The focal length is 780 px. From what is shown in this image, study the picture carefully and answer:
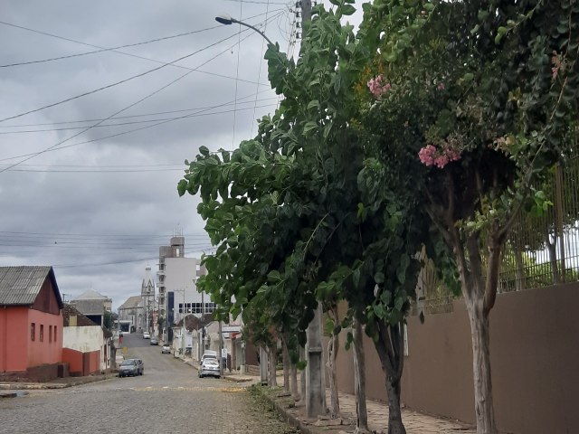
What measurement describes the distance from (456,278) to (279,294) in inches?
88.3

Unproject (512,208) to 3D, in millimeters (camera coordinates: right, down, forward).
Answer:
(1778, -69, 6203)

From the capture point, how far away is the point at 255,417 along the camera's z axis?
65.0 feet

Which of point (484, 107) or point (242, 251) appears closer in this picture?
point (484, 107)

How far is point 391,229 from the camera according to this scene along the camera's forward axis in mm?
8195

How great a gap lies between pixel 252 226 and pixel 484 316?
3634mm

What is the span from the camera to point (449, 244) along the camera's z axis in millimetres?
7691

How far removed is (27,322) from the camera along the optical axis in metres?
43.7

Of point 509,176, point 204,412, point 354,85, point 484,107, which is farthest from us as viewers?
point 204,412

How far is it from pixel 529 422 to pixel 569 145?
547cm

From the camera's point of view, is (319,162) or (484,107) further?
(319,162)

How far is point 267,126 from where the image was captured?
1100 centimetres

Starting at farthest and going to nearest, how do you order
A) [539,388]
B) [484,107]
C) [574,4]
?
[539,388] → [484,107] → [574,4]

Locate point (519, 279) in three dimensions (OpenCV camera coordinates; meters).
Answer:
(3.22, 0.88, 10.88)

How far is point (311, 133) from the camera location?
8820mm

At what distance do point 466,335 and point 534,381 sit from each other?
300 cm

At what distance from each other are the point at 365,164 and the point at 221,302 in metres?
3.38

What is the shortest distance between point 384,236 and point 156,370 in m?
64.6

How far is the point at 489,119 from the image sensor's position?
19.9 ft

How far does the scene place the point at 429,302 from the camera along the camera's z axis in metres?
15.7

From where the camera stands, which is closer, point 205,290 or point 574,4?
point 574,4

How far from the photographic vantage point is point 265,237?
9305mm

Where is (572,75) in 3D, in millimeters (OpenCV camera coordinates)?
(1733, -868, 4770)
